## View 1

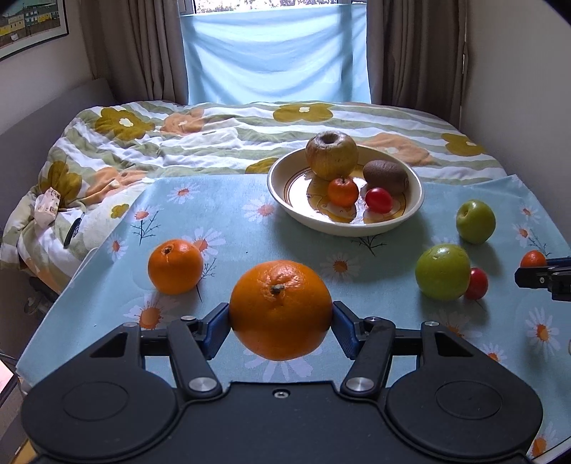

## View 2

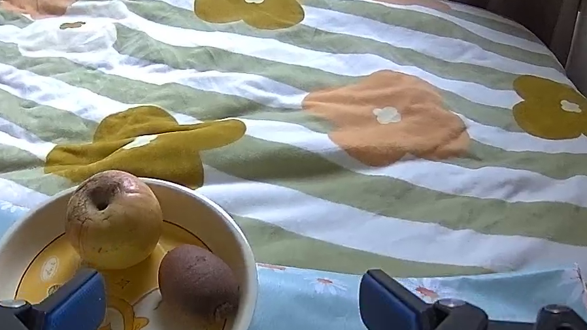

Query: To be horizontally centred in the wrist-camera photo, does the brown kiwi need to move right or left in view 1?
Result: Left
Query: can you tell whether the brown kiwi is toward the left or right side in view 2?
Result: Left
